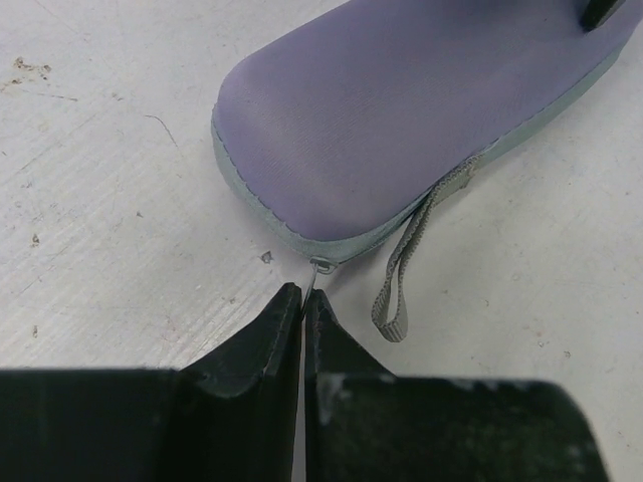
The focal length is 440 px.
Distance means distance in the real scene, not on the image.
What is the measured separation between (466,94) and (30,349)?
0.171 metres

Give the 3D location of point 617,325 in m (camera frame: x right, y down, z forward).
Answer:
(0.119, 0.034, 0.173)

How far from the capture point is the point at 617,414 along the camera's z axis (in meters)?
0.163

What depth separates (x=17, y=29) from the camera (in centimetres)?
18.4

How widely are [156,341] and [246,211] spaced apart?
0.059 meters

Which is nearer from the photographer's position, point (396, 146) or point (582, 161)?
point (396, 146)

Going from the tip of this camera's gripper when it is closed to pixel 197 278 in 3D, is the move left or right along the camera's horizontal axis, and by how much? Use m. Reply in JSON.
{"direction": "left", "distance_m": 0.040}

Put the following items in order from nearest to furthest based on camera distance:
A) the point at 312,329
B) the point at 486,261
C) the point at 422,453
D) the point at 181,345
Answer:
1. the point at 422,453
2. the point at 312,329
3. the point at 181,345
4. the point at 486,261

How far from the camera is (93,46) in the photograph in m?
0.186

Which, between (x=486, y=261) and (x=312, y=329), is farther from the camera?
(x=486, y=261)

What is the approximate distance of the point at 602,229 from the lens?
184 mm

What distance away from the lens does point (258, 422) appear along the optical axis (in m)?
0.062

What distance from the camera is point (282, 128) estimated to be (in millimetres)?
129

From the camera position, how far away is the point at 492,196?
0.184 metres

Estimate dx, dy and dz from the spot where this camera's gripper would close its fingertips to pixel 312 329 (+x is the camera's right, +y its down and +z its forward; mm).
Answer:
(4, 2, -47)

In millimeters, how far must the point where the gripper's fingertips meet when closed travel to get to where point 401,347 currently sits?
44

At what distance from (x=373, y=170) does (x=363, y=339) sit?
0.067 metres

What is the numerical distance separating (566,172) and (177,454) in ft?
0.656

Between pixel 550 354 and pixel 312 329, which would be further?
pixel 550 354

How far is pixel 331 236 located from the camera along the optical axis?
0.424 ft

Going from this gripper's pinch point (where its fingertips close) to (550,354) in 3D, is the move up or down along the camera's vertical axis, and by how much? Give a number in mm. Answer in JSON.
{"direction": "down", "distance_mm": 25}

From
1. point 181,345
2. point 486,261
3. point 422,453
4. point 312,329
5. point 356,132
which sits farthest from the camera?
point 486,261

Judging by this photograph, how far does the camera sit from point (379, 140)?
131 mm

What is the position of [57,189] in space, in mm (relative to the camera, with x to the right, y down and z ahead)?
(-102, -20, 167)

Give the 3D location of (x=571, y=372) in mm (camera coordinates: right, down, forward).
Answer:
(96, 50, 166)

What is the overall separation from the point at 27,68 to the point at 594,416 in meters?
0.265

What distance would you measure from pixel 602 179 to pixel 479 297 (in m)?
0.082
